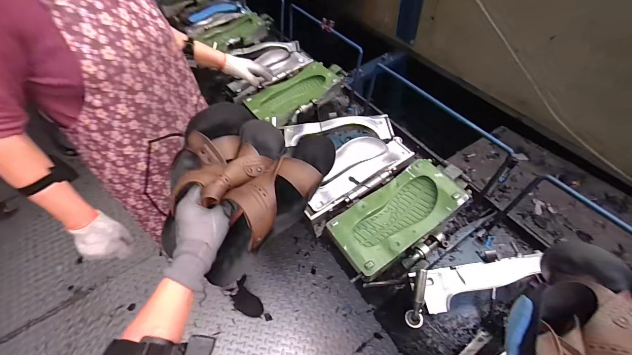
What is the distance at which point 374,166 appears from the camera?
82.6 centimetres

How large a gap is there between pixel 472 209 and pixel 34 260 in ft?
7.36

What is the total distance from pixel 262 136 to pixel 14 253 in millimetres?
2087

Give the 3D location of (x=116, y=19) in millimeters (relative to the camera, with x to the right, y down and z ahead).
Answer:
(-386, -305, 546)

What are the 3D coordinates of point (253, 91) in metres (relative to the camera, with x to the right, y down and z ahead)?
(-0.242, -0.333, 1.098)

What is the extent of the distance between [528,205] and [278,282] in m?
1.15

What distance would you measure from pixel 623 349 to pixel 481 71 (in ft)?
4.10

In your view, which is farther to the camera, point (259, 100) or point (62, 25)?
point (259, 100)

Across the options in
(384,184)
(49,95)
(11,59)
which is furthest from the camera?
(384,184)

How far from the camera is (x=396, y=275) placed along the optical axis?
2.346 ft

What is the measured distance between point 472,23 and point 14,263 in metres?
2.66

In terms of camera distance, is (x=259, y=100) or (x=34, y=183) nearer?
(x=34, y=183)

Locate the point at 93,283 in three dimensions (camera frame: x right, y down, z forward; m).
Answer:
(-1.196, 0.568, 1.535)

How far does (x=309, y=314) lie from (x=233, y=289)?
386 millimetres

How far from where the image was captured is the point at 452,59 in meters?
1.43

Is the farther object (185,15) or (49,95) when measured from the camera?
(185,15)

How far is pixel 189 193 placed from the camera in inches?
16.81

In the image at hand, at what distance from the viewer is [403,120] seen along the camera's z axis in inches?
77.82

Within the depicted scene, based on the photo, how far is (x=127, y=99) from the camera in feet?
1.93

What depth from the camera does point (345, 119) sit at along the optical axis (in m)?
0.99

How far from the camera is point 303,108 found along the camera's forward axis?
0.98 metres

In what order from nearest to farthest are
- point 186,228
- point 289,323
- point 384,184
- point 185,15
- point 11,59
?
point 186,228, point 11,59, point 384,184, point 289,323, point 185,15

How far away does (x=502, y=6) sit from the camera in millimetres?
1173
